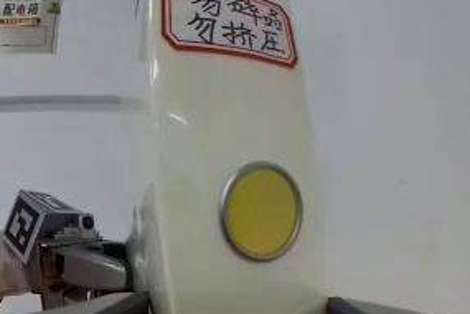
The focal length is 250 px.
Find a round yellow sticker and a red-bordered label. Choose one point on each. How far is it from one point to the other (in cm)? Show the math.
Round yellow sticker: pixel (261, 210), depth ≈ 9.0 cm
Red-bordered label: pixel (230, 20), depth ≈ 9.3 cm
Offset across the image ≈ 7.7 cm
Depth offset = 9.3 - 9.0 = 0.3 cm
Total distance = √(offset across the image² + depth offset²) = √(7.7² + 0.3²) = 7.7 cm
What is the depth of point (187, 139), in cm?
8.4
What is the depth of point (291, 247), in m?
0.093
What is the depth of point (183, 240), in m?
0.080
